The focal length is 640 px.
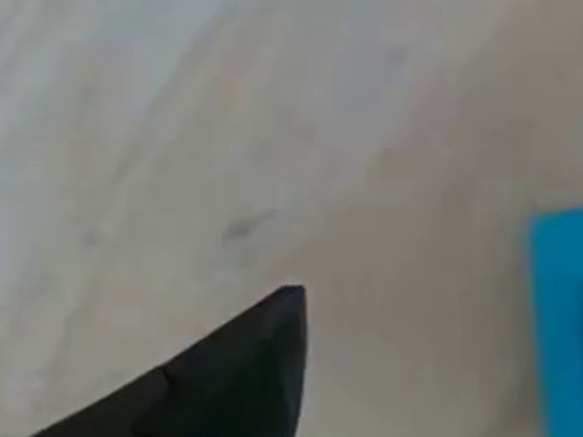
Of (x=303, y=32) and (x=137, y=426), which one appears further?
(x=303, y=32)

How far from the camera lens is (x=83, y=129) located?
6.04 inches

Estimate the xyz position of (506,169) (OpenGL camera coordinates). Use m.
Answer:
(0.045, 0.010, -0.128)

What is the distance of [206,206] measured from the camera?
0.147 m

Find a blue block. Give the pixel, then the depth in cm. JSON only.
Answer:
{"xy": [568, 337], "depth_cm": 11.6}

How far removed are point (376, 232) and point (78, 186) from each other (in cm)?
7.0

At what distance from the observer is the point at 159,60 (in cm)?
14.6

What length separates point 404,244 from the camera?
0.136 meters

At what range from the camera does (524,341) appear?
13.1 cm

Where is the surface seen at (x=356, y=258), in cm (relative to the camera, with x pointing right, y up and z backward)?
(1.4, -0.9, -13.9)

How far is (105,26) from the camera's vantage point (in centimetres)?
14.9

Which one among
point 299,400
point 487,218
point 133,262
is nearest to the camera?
point 299,400

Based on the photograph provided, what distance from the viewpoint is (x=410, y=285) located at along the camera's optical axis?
13.6 centimetres

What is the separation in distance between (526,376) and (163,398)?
8.9cm

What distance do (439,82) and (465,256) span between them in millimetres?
37

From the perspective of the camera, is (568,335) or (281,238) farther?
(281,238)

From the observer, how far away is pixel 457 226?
5.20 inches

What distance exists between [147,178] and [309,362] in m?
0.055
